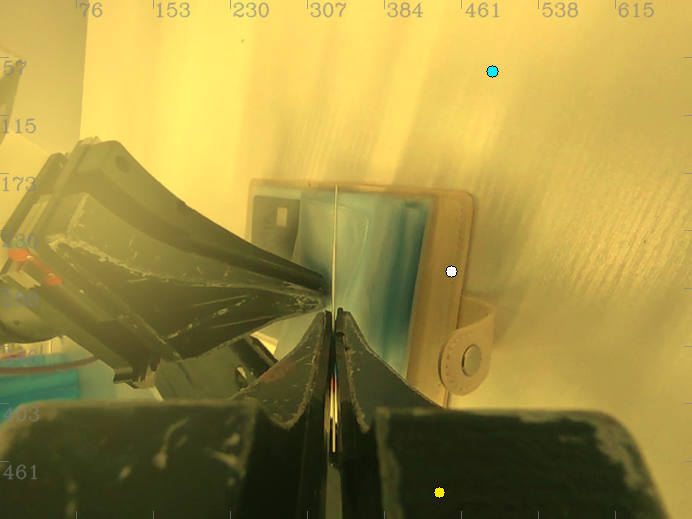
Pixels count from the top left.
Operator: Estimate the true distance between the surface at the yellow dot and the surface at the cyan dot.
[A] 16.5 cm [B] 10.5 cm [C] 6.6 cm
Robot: [A] 16.5 cm
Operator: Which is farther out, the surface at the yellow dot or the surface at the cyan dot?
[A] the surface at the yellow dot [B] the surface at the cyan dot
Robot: [B] the surface at the cyan dot
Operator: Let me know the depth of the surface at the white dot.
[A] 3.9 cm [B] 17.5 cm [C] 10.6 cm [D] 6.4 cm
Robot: [B] 17.5 cm
